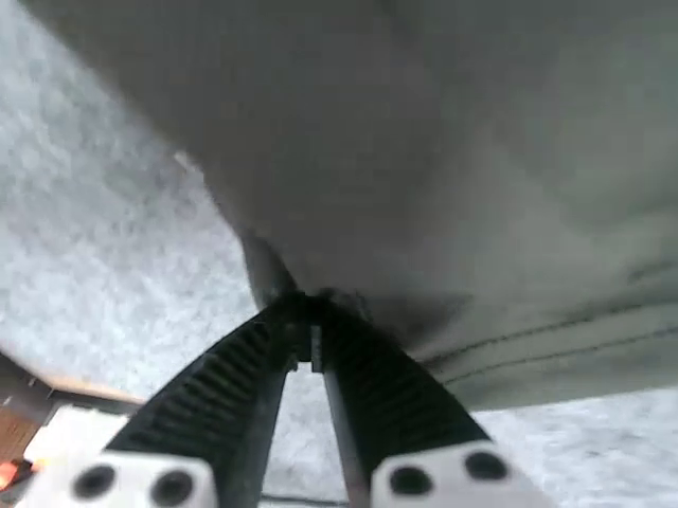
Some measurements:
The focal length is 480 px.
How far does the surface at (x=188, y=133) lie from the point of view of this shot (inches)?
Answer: ~4.4 inches
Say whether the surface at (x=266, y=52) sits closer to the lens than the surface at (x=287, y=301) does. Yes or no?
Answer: yes
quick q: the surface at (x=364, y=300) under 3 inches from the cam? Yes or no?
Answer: no
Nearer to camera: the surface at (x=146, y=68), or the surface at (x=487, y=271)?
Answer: the surface at (x=146, y=68)
